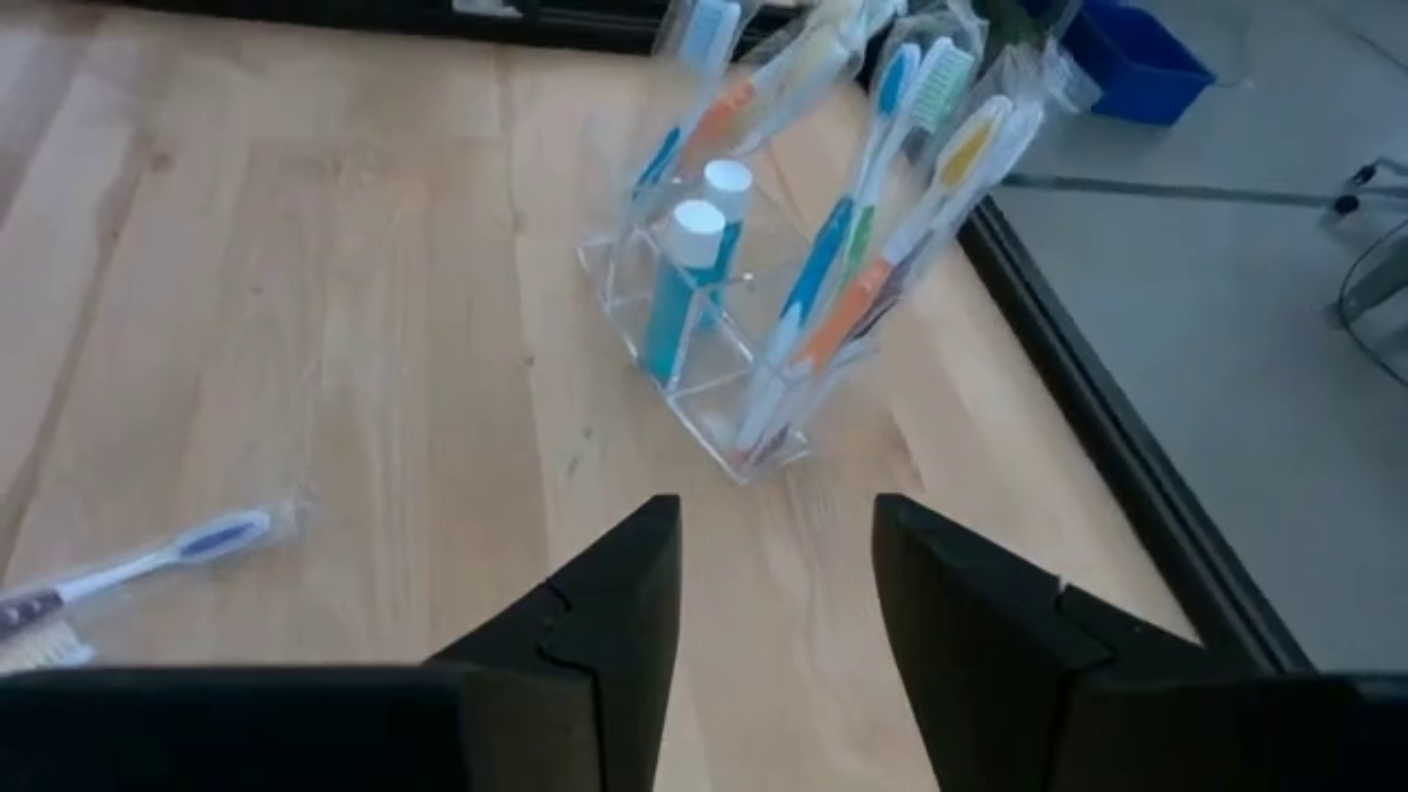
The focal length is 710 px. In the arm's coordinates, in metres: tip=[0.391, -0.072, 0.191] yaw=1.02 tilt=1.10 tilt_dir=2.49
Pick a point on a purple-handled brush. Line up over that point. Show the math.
Purple-handled brush: at (232, 531)
Spot straight below the gripper: below the picture
Error right in the picture: about -0.163 m
Error up in the picture: about 0.085 m
Picture right, in the arm's axes = (cos(yaw), sin(yaw)) = (cos(1.02), sin(1.02)) = (0.523, 0.852)
Picture up, in the arm's axes = (-sin(yaw), cos(yaw)) = (-0.852, 0.523)
Move = error right * picture right + error up * picture up = -0.163 * (0.523, 0.852) + 0.085 * (-0.852, 0.523) = (-0.158, -0.094) m
Target = tip + move = (0.391, -0.072) + (-0.158, -0.094) = (0.233, -0.166) m
Distance to move = sqrt((-0.158)^2 + (-0.094)^2) = 0.184 m
Lined up before the move (within 0.02 m)? 0.184 >= 0.02, so no
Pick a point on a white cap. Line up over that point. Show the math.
White cap: at (691, 232)
Spot straight below the gripper: below the picture
Error right in the picture: about -0.001 m
Error up in the picture: about 0.191 m
Picture right, in the arm's axes = (cos(yaw), sin(yaw)) = (cos(1.02), sin(1.02)) = (0.523, 0.852)
Picture up, in the arm's axes = (-sin(yaw), cos(yaw)) = (-0.852, 0.523)
Move = error right * picture right + error up * picture up = -0.001 * (0.523, 0.852) + 0.191 * (-0.852, 0.523) = (-0.163, 0.099) m
Target = tip + move = (0.391, -0.072) + (-0.163, 0.099) = (0.228, 0.027) m
Distance to move = sqrt((-0.163)^2 + 0.099^2) = 0.191 m
Lined up before the move (within 0.02 m)? 0.191 >= 0.02, so no
